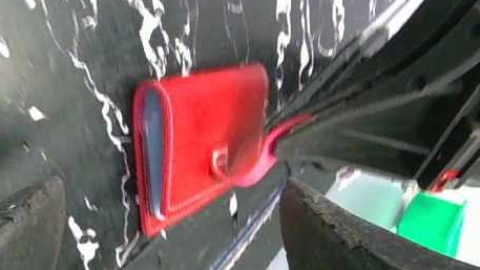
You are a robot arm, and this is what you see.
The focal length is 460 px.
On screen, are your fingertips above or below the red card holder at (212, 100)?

Below.

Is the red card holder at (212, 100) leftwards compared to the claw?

No.

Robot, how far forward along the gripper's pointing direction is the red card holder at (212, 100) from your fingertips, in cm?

Approximately 8.5 cm.

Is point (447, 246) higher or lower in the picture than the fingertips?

Lower.

